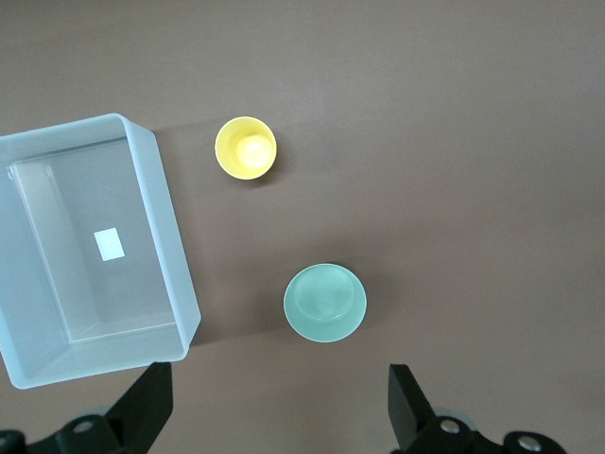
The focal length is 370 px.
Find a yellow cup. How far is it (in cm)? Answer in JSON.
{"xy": [244, 146], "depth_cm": 53.1}
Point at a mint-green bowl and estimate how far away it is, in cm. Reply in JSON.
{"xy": [324, 298], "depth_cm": 57.8}
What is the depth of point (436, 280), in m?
0.570
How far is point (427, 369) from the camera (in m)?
0.595
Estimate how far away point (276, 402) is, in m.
0.606
